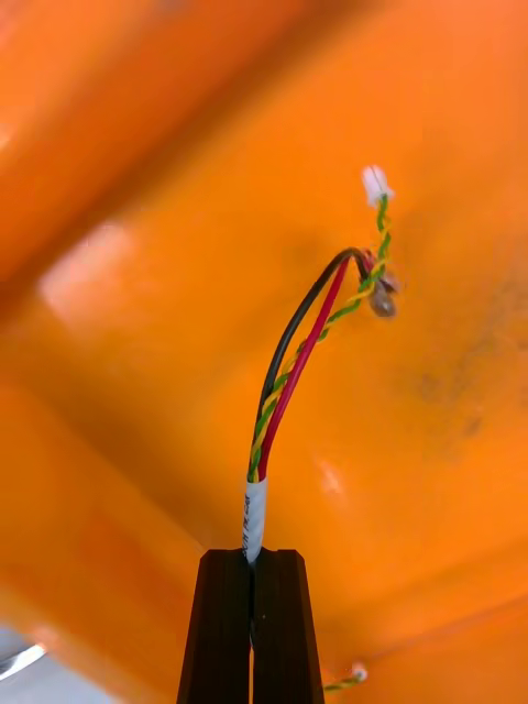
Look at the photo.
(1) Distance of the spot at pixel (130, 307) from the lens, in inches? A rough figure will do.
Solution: about 6 in
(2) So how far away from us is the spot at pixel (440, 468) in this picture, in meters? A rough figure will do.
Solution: about 0.18 m
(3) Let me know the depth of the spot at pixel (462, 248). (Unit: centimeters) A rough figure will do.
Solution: about 15 cm
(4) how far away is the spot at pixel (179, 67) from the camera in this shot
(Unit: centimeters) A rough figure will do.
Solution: about 10 cm
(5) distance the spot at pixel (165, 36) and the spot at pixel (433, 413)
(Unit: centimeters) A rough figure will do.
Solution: about 15 cm
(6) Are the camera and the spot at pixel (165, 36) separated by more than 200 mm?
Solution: no
